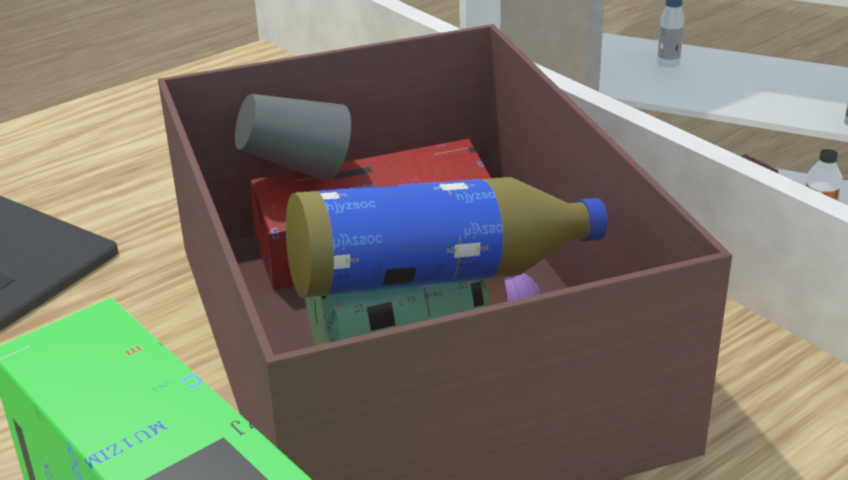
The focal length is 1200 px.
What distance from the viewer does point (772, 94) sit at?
2.139m

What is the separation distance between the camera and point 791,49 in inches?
113.53

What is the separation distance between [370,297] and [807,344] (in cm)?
36.5

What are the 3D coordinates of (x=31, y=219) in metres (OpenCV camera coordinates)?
(-0.366, -0.019, 1.123)

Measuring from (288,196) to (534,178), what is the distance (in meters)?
0.213

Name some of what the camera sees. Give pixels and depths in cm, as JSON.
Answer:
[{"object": "bottle", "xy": [428, 234], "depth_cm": 78.5}]

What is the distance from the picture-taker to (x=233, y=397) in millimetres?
916

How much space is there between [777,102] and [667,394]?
1427 millimetres

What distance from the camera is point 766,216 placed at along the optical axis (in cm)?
94.6

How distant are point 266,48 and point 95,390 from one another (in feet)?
3.367

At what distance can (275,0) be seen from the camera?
143.3cm

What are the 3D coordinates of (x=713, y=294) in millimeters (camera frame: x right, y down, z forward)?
(185, 35, 771)

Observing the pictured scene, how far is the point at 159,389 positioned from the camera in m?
0.485

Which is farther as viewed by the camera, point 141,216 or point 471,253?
point 141,216

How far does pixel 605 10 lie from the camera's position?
10.213 ft

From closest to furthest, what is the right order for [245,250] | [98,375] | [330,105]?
[98,375]
[330,105]
[245,250]

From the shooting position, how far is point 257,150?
975mm

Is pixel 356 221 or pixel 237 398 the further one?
pixel 237 398
